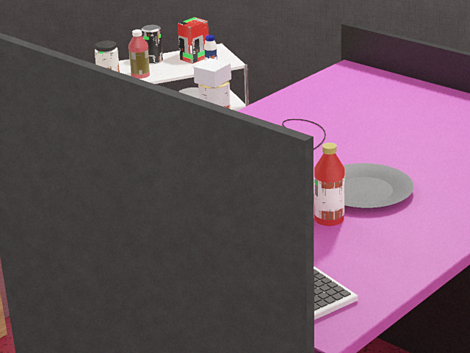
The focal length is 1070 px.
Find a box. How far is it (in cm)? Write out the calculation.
Pixel: (212, 73)
Edges: (194, 72), (230, 72)
Size in the image = 230 − 194 = 36 px
Actual size ≈ 8.7 cm
Distance from the camera = focal length × actual size ÷ size in the image = 1070 × 8.7 ÷ 36 = 258.6 cm
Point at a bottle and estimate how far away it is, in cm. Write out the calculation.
Pixel: (329, 187)
Edges: (329, 143), (329, 225)
Size in the image = 225 − 143 = 82 px
Actual size ≈ 18.2 cm
Distance from the camera = focal length × actual size ÷ size in the image = 1070 × 18.2 ÷ 82 = 237.5 cm
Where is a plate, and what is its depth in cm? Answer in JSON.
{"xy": [374, 185], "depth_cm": 246.2}
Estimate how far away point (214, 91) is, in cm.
251.0
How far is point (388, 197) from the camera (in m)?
2.407
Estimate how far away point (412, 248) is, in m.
2.216
